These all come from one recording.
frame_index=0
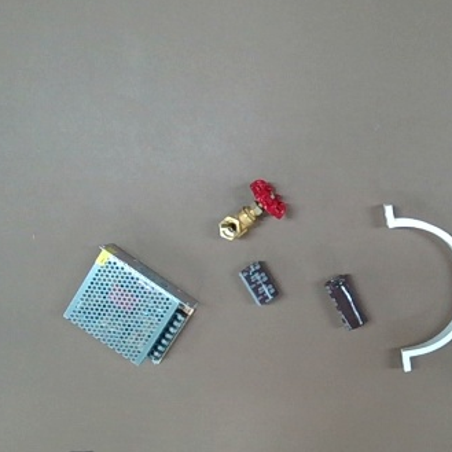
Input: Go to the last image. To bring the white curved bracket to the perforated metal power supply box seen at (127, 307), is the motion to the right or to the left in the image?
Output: left
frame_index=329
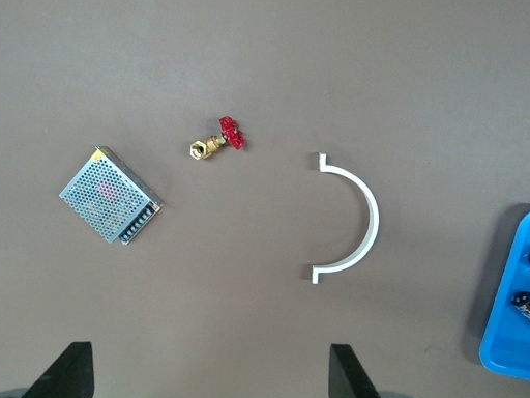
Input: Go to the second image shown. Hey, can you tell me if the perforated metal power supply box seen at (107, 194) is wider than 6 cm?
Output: yes
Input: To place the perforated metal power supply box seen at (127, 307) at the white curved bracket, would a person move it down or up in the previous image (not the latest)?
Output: up
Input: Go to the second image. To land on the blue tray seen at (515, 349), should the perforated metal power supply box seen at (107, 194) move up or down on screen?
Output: down
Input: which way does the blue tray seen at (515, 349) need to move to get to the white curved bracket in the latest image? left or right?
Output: left
